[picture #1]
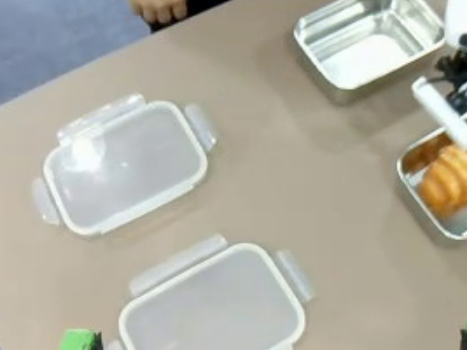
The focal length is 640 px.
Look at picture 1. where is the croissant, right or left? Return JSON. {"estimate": "right"}
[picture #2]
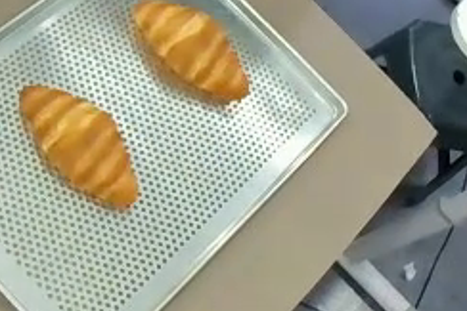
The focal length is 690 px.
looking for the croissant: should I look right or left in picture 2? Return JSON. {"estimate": "left"}
